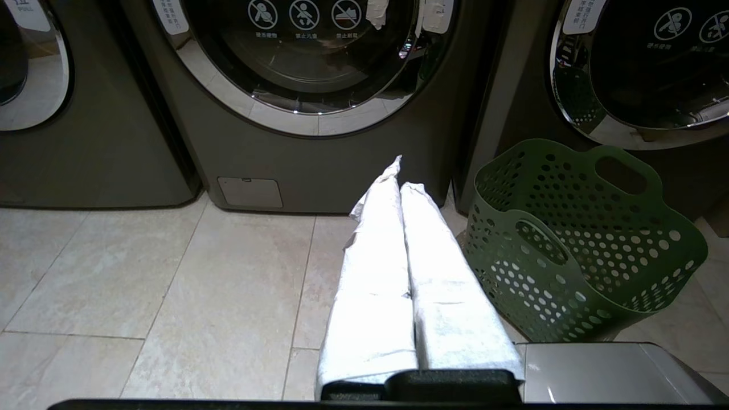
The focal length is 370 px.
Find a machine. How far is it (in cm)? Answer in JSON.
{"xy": [94, 155], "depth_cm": 94.0}
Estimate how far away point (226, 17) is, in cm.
67.9
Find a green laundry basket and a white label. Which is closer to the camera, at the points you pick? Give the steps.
Green laundry basket: pixel (585, 255), depth ~ 87.3 cm
White label: pixel (585, 16), depth ~ 62.7 cm
Compare the depths: 62.7 < 87.3
Closer: white label
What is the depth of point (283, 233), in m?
1.06
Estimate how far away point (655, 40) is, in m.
0.66
